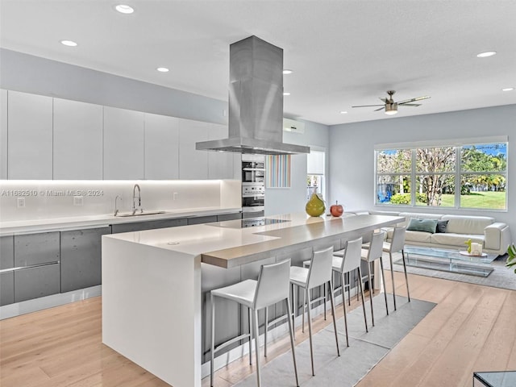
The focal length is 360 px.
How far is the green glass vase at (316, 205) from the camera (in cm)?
425.4
